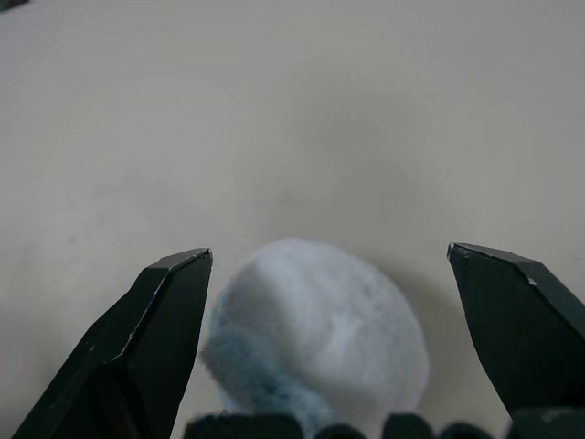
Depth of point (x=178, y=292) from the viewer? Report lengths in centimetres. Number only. 7.7
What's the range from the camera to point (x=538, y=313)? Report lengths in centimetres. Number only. 6.7
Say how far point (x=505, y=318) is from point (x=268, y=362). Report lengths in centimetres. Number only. 5.6
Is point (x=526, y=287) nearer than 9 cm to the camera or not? yes
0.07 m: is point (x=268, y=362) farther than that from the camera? yes
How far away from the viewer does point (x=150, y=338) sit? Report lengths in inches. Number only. 2.5
